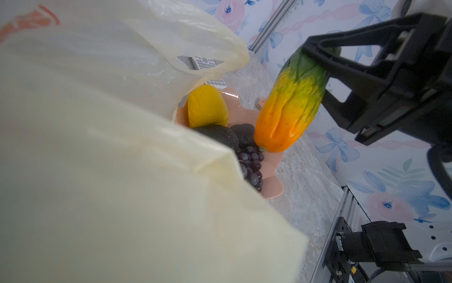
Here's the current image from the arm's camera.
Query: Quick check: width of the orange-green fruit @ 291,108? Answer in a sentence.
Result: I'd put it at 4.4 centimetres.
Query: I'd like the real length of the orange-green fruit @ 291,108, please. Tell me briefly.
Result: Maybe 9.0 centimetres.
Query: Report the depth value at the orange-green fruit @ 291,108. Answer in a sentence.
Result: The camera is 13.2 centimetres from the orange-green fruit @ 291,108.
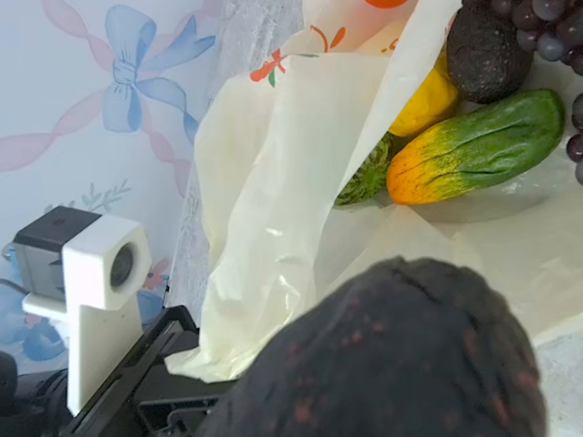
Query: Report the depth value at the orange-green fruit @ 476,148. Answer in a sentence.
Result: The camera is 29.6 centimetres from the orange-green fruit @ 476,148.
